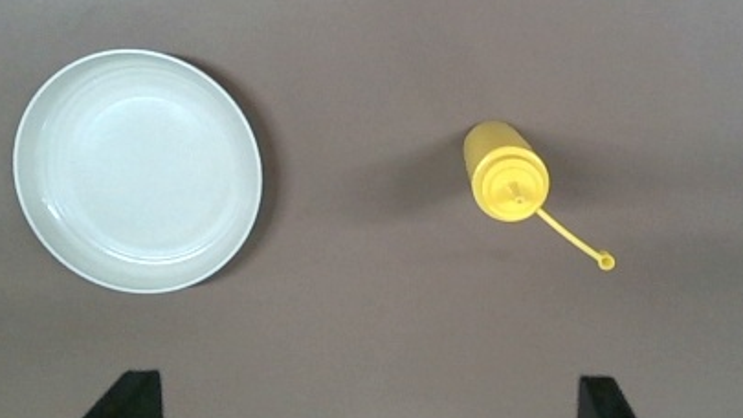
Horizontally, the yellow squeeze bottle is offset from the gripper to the right.
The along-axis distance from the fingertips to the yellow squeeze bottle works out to 27.2 centimetres.
